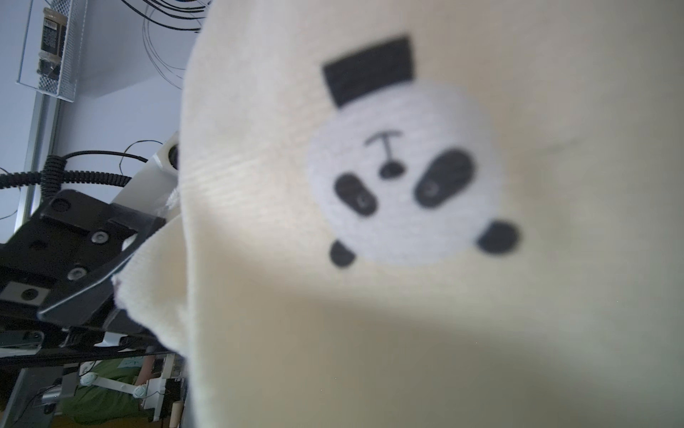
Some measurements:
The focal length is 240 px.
- What's the camera depth reading for point (165,137) (inches)?
= 23.6
- Give the depth of point (126,138) relative to the camera. Use inches.
= 22.1
- What is the depth value of point (124,233) (inches)?
= 5.7
- Range to point (130,252) (inches)?
= 4.9
- Could you figure out which of point (345,141) and point (77,202) is farther away?
= point (77,202)
- What distance is point (357,162) from the camera at (inches)?
= 2.0
- Next, the distance between point (130,252) and point (357,162). Use inches.
= 5.4
